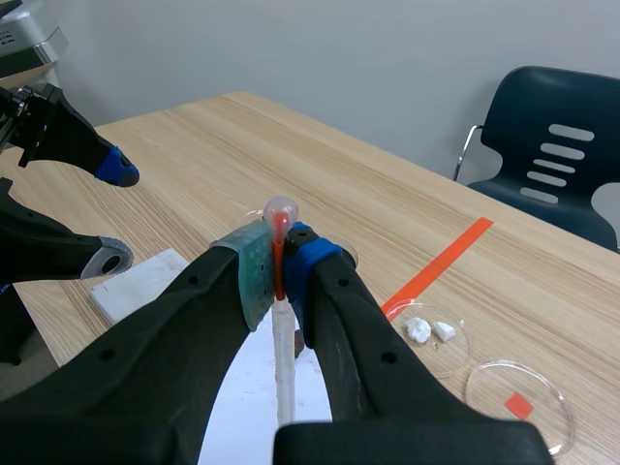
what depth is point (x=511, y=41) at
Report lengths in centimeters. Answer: 103.9 centimetres
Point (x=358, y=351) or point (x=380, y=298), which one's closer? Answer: Point (x=358, y=351)
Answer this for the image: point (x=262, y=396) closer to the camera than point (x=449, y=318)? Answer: Yes
